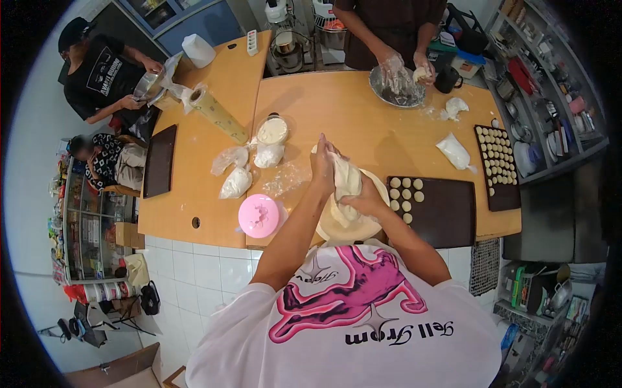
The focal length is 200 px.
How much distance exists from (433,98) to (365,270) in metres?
0.757

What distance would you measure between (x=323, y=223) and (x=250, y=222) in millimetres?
232

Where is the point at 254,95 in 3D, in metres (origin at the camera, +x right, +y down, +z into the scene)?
(-0.245, -0.431, 0.761)

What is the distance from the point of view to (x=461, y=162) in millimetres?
565

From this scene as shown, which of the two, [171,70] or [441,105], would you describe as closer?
[441,105]

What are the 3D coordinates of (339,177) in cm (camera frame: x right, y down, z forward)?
(5.6, -3.5, 39.4)

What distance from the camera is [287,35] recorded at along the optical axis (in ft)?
4.135

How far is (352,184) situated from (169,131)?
0.998m

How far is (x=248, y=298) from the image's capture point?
0.273 metres

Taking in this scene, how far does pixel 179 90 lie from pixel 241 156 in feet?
1.994

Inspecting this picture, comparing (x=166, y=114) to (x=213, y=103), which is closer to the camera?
(x=213, y=103)

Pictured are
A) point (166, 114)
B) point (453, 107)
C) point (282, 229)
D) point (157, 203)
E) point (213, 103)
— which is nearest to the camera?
point (282, 229)

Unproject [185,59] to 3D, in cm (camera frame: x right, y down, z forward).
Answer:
(-74.9, -80.7, 79.6)

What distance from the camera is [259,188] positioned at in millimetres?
689

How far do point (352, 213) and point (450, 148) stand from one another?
0.494 meters

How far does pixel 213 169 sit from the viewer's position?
27.27 inches

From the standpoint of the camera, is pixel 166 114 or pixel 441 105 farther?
pixel 166 114

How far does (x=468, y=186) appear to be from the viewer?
0.556 metres

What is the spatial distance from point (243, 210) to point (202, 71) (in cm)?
93.1

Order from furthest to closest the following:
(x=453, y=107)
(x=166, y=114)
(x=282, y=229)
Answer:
1. (x=166, y=114)
2. (x=453, y=107)
3. (x=282, y=229)

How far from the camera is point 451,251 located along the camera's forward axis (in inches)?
45.61

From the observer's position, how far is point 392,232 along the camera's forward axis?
38.0 cm

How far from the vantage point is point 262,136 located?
70.0cm
